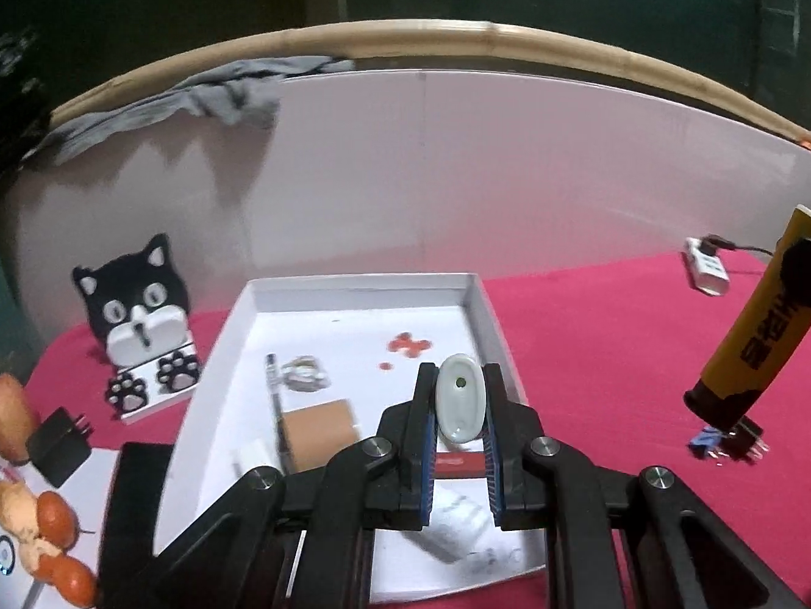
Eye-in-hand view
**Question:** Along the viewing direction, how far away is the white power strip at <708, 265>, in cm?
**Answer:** 46.8cm

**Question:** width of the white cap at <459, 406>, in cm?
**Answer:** 1.3cm

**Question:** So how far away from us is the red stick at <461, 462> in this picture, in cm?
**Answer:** 24.5cm

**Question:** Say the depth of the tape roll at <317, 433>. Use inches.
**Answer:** 8.6in

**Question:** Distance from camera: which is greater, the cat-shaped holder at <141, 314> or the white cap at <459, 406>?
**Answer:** The cat-shaped holder

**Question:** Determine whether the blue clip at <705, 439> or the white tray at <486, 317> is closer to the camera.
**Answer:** The blue clip

